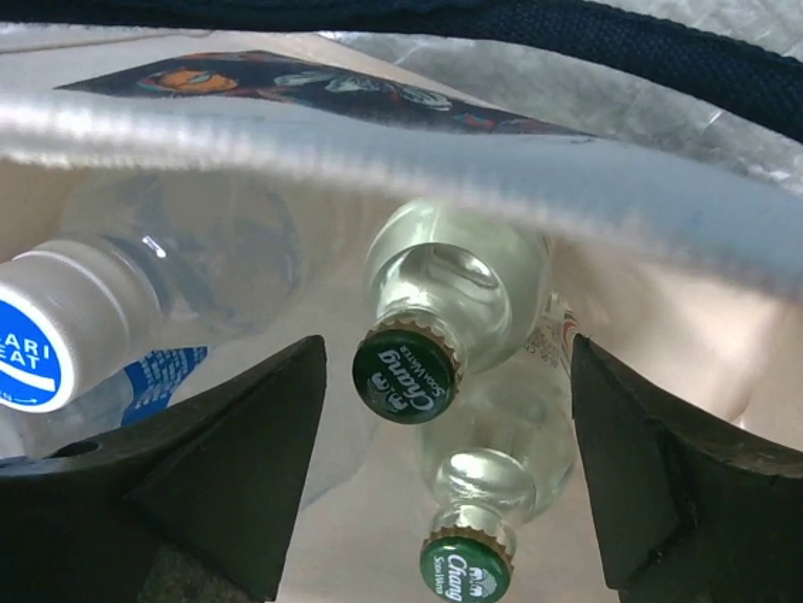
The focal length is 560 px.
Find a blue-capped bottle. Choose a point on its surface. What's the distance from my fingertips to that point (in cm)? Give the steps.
Where the fingertips would meet: pixel (444, 349), depth ~ 14.9 cm
Blue-capped bottle: pixel (165, 261), depth ~ 13.0 cm
Forward = object depth - fingertip depth = 13.0 - 14.9 = -1.9 cm
Right of the fingertips ~ -6.5 cm
Down from the fingertips ~ -2.3 cm
Straight-line distance = sqrt(forward**2 + right**2 + down**2) = sqrt((-1.9)**2 + (-6.5)**2 + (-2.3)**2) = 7.2 cm
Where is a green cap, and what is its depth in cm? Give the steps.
Position in the image: (464, 571)
Edges: (420, 571), (510, 571)
Size in the image = 510 - 420 = 90 px
Actual size ~ 2.7 cm
Depth = focal length * actual size / size in the image = 560 * 2.7 / 90 = 16.8 cm
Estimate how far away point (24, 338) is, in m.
0.103
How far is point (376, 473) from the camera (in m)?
0.250
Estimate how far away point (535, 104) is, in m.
0.269
